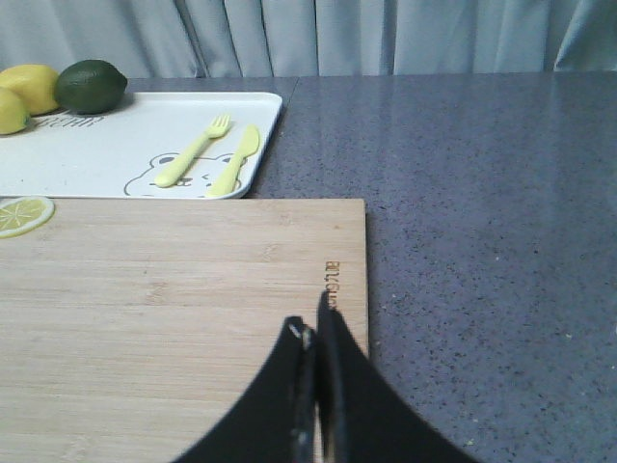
The depth of the surface at (184, 245) is 37 centimeters.
The scene depth at the surface at (457, 309) is 32 centimeters.
The camera sees the surface at (50, 31) at a depth of 74 centimeters.
The image puts the surface at (131, 314) at a depth of 31 centimeters.
